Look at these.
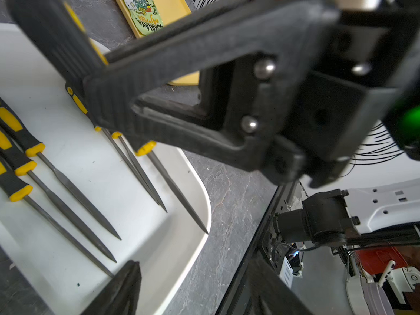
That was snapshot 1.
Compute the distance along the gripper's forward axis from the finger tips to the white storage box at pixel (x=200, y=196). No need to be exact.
5 inches.

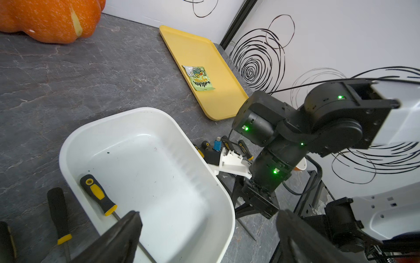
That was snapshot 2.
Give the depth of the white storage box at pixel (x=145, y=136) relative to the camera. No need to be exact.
11 inches.

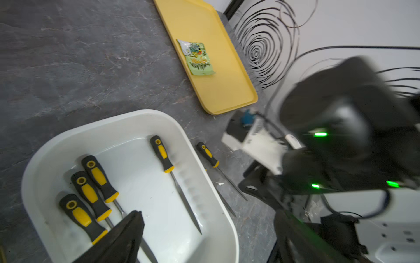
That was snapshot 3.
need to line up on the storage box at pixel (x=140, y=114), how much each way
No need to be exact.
Left: 3 inches / up: 1 inch.

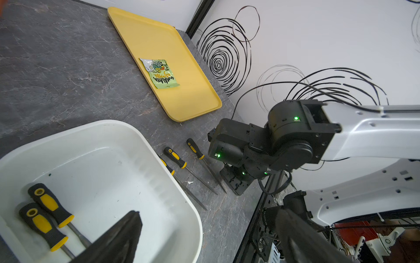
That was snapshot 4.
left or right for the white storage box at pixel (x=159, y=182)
Left.

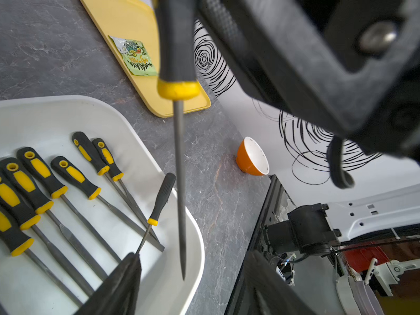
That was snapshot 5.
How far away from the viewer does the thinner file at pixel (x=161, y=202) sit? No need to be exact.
8 inches.

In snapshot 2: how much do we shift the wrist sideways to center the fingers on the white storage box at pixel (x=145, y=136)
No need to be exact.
Left: 5 inches.

